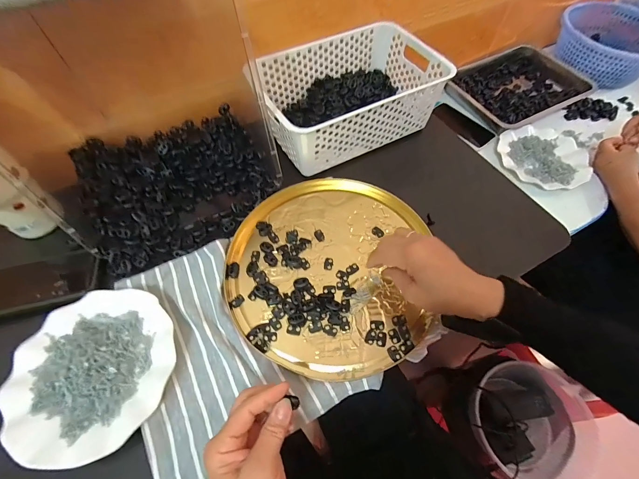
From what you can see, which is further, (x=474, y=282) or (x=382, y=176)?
(x=382, y=176)

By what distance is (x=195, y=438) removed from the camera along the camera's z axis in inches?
12.93

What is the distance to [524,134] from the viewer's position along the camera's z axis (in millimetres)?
702

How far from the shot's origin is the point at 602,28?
91.5 centimetres

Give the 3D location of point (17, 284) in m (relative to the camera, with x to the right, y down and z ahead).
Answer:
(-0.457, 0.069, 0.453)

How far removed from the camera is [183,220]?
0.467 metres

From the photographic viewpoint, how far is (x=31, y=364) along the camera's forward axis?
35.3 centimetres

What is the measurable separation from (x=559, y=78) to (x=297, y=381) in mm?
1014

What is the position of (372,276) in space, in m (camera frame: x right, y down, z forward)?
(0.074, 0.051, 0.418)

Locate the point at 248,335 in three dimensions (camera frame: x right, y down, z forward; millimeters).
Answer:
(-90, 122, 380)

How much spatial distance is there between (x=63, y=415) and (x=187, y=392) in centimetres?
13.1

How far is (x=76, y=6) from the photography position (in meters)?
0.375

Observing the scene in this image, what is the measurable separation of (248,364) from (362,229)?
245 millimetres

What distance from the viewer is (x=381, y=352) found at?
1.211ft

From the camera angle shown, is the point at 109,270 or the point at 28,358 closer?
the point at 28,358

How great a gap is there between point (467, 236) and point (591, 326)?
274 mm

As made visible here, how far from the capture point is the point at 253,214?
470 mm

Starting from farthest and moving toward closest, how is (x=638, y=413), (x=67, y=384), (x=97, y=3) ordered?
1. (x=97, y=3)
2. (x=67, y=384)
3. (x=638, y=413)

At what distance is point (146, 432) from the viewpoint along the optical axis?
321 millimetres

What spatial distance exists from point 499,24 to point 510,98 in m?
0.209

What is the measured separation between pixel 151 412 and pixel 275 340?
0.497 feet

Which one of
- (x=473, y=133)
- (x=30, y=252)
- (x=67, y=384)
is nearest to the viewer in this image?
(x=67, y=384)

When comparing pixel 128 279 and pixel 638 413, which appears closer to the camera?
pixel 638 413
